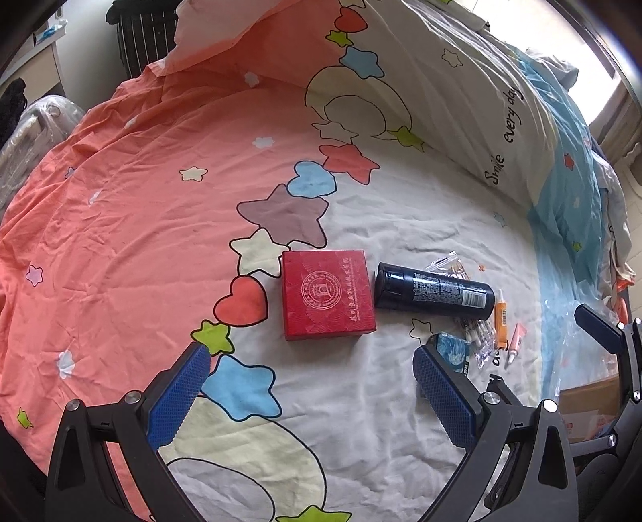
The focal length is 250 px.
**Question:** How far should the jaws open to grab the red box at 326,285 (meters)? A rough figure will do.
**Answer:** 0.07

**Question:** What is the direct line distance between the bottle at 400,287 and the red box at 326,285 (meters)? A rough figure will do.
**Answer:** 0.07

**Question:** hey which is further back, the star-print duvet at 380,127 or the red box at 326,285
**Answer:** star-print duvet

